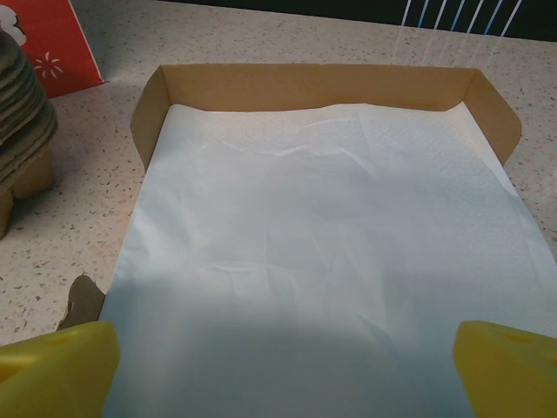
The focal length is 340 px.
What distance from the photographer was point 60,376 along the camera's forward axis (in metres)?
0.071

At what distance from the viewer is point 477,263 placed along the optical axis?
0.525 feet

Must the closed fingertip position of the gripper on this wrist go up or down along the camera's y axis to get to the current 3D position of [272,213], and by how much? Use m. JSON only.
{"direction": "up", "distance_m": 0.034}

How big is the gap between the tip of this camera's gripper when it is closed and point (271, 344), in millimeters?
45

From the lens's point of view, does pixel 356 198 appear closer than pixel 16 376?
No

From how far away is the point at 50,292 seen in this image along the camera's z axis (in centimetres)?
17.6

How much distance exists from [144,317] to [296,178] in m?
0.104

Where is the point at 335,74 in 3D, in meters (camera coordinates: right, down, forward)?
(0.037, -0.091, 0.223)

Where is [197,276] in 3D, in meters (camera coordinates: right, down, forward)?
(-0.037, 0.029, 0.153)

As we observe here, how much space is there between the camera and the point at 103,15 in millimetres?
388

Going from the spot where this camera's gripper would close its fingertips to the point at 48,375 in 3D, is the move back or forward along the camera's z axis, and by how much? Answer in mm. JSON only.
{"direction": "back", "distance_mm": 25}

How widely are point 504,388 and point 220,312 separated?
0.101 metres

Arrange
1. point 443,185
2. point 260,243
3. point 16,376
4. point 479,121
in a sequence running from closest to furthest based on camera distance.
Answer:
point 16,376 → point 260,243 → point 443,185 → point 479,121

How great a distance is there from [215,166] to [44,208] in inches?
4.41

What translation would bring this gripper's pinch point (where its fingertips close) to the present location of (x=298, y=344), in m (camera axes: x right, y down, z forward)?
(0.006, 0.018, 0.042)

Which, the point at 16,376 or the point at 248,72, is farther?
the point at 248,72

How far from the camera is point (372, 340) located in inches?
5.36

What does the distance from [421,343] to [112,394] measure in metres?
0.118

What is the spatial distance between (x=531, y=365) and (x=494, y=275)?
0.342 feet

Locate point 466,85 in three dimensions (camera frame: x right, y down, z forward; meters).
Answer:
(0.125, -0.084, 0.225)

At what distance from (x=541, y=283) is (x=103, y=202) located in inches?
9.60

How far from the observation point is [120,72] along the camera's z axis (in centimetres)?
31.2

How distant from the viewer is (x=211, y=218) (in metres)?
0.175

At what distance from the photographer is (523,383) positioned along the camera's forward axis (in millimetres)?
68

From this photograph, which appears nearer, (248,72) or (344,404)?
(344,404)

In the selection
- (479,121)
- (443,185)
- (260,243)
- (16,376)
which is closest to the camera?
(16,376)

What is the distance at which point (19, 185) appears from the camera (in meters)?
0.200
